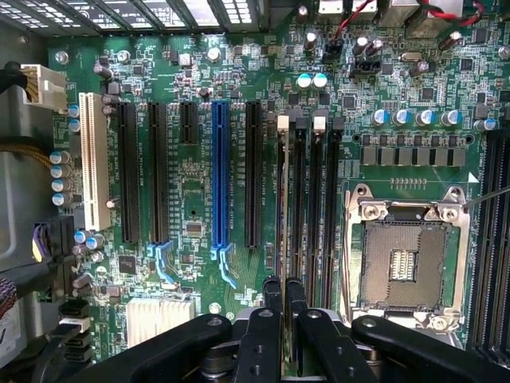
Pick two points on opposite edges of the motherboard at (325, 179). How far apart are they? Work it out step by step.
True size ≈ 27.6 cm
Edge pixels: (54, 189), (498, 173)
Apparent size = √((498 - 54)² + (189 - 173)²) = 444 px
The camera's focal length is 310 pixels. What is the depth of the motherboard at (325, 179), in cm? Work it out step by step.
Distance = focal length · true size / apparent size = 310 · 27.6 / 444 = 19.3 cm
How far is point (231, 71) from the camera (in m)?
0.194
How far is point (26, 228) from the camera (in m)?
0.197
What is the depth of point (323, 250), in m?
0.200
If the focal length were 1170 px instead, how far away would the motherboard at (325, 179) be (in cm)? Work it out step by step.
Distance = focal length · true size / apparent size = 1170 · 27.6 / 444 = 72.7 cm
